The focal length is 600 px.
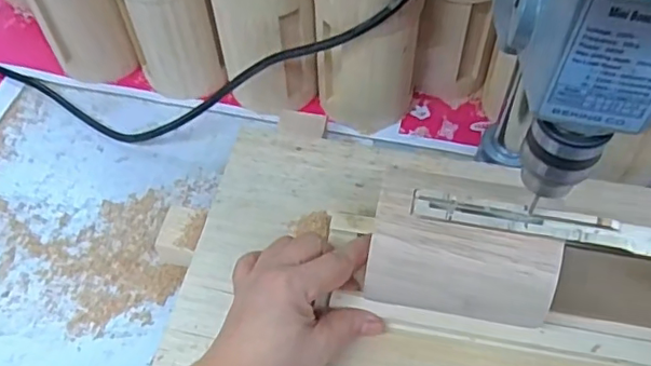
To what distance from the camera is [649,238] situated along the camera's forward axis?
311mm

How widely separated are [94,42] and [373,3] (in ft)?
0.827

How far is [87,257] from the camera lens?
0.446 m

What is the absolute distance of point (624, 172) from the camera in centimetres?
45.0

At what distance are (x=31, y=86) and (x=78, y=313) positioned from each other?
9.46 inches

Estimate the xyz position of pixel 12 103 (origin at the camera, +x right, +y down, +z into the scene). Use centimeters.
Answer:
(-27.5, -6.8, 54.5)

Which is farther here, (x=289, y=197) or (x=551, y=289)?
(x=289, y=197)

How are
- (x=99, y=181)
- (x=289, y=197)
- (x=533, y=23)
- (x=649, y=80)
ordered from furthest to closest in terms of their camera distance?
1. (x=99, y=181)
2. (x=289, y=197)
3. (x=533, y=23)
4. (x=649, y=80)

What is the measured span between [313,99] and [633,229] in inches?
11.67

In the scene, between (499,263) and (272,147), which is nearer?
(499,263)

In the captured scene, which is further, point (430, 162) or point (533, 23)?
point (430, 162)

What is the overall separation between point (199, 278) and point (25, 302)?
13.4 centimetres

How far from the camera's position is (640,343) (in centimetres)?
35.0

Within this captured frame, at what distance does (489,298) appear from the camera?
1.046ft

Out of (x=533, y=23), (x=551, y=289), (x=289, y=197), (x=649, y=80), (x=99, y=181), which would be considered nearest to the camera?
(x=649, y=80)

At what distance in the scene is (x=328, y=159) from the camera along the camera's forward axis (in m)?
0.458

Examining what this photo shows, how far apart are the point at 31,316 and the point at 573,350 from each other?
0.360 metres

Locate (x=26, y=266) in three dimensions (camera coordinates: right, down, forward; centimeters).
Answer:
(-22.1, 6.3, 44.3)

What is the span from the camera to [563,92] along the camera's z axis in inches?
8.84

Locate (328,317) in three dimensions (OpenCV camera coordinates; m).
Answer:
(0.002, 0.080, 0.348)

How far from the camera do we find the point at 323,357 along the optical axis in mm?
336

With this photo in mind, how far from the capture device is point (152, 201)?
1.566 feet

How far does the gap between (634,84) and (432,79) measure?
0.322m
